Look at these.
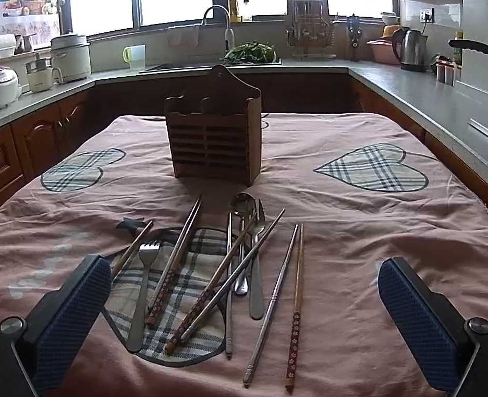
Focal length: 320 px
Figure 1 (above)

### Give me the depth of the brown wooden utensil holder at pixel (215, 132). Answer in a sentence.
Seen from the camera, the brown wooden utensil holder at pixel (215, 132) lies at a depth of 494 millimeters.

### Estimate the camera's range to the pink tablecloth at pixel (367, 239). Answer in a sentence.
Measured from the camera, the pink tablecloth at pixel (367, 239) is 361 millimeters away.

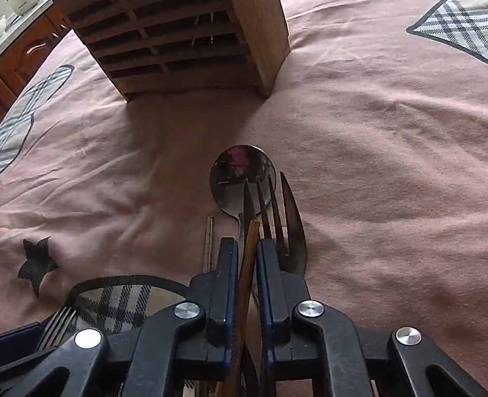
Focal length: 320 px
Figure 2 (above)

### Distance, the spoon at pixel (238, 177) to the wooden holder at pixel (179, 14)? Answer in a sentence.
The estimated distance from the wooden holder at pixel (179, 14) to the spoon at pixel (238, 177) is 105 millimeters.

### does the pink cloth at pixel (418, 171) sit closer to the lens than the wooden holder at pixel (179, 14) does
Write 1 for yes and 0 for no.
1

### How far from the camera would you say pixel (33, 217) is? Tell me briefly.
Pixel (33, 217) appears at a camera distance of 214 millimeters.

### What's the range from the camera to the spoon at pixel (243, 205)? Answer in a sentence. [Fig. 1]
The camera is separated from the spoon at pixel (243, 205) by 440 millimeters.

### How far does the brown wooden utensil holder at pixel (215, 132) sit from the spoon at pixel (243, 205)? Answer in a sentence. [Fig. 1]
Taking depth into account, the spoon at pixel (243, 205) and the brown wooden utensil holder at pixel (215, 132) are 133 millimeters apart.

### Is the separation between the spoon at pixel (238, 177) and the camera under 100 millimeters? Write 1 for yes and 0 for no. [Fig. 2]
0

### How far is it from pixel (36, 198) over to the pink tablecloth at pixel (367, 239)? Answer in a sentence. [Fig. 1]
Taking depth into account, pixel (36, 198) and the pink tablecloth at pixel (367, 239) are 526 millimeters apart.

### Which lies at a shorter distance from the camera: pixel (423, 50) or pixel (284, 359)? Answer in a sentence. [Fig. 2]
Comparing pixel (423, 50) with pixel (284, 359), the nearer to the camera is pixel (284, 359).

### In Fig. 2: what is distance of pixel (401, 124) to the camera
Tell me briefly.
Looking through the camera, pixel (401, 124) is about 152 millimeters away.

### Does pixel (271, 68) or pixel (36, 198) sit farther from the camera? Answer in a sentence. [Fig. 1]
When pixel (271, 68) and pixel (36, 198) are compared by camera distance, the farther is pixel (271, 68).

